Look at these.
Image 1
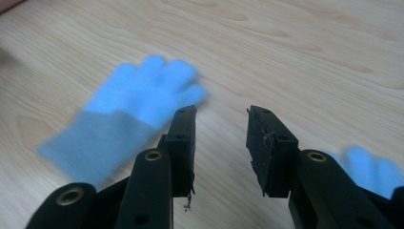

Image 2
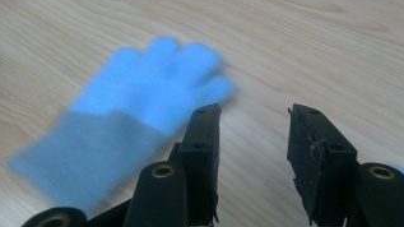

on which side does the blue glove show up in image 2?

Left

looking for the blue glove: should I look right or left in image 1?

Left

